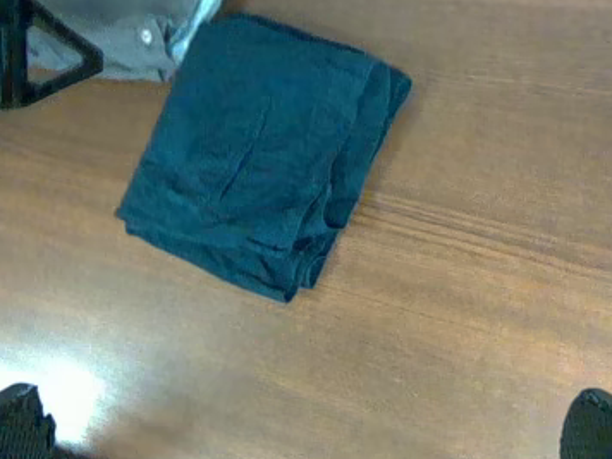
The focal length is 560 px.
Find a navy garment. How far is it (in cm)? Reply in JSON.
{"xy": [284, 100], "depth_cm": 59.7}
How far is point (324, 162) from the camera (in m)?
0.570
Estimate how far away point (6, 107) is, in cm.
30.6
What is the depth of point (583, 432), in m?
0.090
